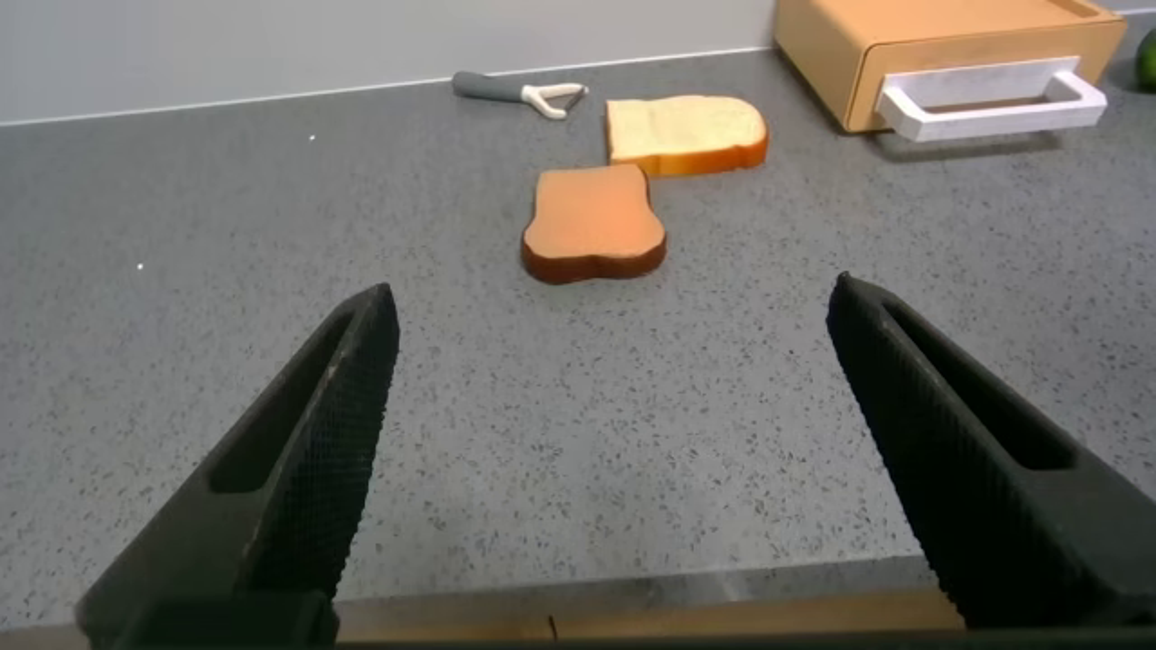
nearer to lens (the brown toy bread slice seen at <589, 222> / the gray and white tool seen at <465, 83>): brown toy bread slice
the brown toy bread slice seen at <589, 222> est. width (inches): 3.6
